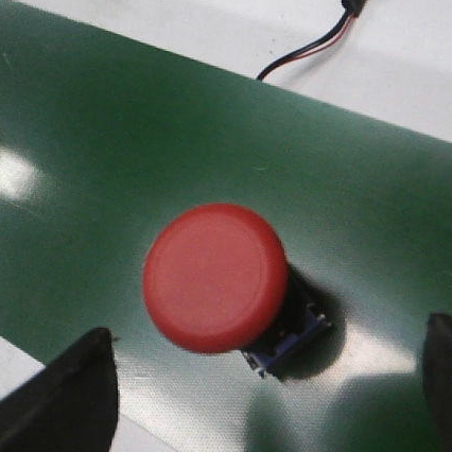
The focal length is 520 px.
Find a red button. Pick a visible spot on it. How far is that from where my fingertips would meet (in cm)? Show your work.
Where the fingertips would meet: pixel (277, 362), depth ≈ 11.7 cm
Red button: pixel (216, 271), depth ≈ 12.1 cm
Forward = object depth - fingertip depth = 12.1 - 11.7 = 0.4 cm
Right of the fingertips ≈ -1.4 cm
Down from the fingertips ≈ -2.0 cm
Total distance = √(forward² + right² + down²) = √(0.4² + (-1.4)² + (-2.0)²) = 2.5 cm
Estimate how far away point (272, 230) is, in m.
0.126
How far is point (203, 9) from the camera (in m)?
0.343
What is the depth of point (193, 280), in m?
0.122
